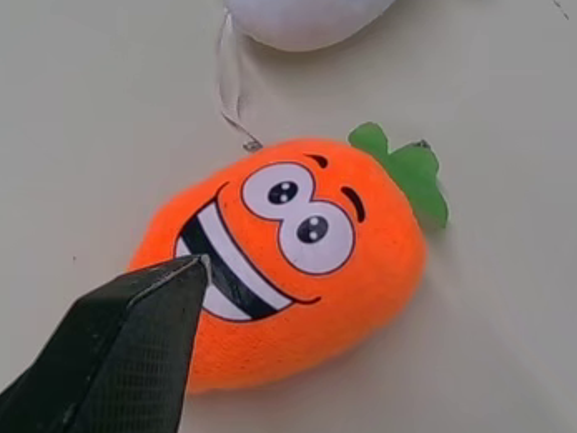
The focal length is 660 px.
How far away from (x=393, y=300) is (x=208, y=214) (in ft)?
0.182

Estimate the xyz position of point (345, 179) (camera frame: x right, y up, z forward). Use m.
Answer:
(0.016, 0.010, 0.182)

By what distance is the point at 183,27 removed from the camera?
0.257 m

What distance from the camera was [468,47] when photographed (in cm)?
27.5

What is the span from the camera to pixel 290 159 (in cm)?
18.7

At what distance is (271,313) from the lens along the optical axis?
0.171 metres

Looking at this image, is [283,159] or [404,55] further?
[404,55]

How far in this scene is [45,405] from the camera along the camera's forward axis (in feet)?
0.217

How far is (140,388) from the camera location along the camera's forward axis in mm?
78

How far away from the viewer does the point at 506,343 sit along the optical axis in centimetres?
22.1

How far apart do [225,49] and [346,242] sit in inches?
4.55

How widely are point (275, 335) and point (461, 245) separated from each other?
0.308 ft

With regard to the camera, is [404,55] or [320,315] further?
[404,55]

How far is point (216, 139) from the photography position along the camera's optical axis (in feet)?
0.796

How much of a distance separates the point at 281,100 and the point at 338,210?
87mm

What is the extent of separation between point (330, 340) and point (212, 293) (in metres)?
0.034

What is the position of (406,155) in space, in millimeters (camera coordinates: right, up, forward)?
(41, 21, 226)

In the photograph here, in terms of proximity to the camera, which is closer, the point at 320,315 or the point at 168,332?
the point at 168,332

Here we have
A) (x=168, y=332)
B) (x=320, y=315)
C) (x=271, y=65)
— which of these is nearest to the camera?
(x=168, y=332)

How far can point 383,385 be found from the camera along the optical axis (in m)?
0.210

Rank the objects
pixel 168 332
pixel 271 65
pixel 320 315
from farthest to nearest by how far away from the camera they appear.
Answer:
1. pixel 271 65
2. pixel 320 315
3. pixel 168 332

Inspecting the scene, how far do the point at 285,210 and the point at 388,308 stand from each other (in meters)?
0.040

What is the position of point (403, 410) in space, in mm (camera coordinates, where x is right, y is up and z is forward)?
(37, -62, 208)
